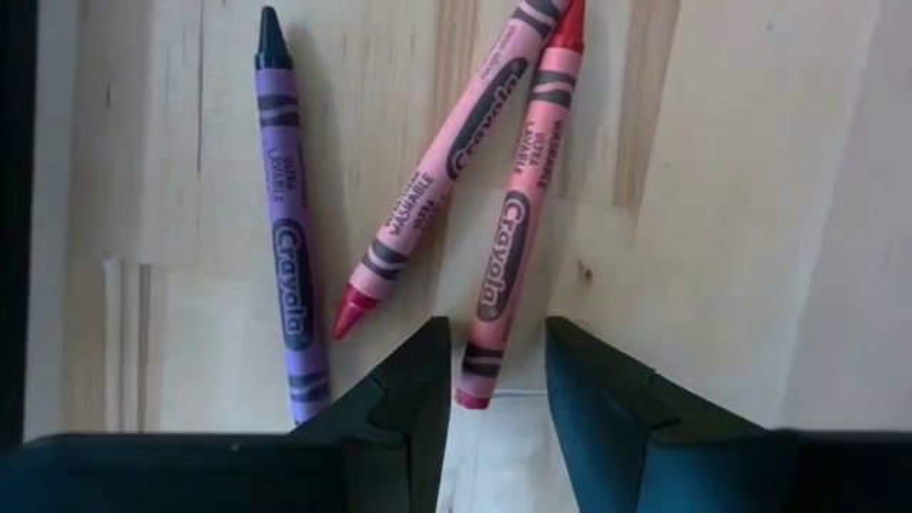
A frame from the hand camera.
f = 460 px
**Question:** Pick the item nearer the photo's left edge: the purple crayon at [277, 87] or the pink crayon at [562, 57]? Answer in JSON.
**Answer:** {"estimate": "the purple crayon"}

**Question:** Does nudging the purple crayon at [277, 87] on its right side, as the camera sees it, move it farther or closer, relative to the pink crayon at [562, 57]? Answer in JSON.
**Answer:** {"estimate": "farther"}

